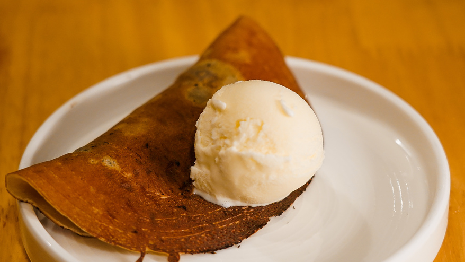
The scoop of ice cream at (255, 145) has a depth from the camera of 339 mm.
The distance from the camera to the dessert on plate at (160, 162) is 359 mm.
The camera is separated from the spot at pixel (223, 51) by 418 mm.
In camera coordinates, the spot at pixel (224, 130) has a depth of 345 mm.
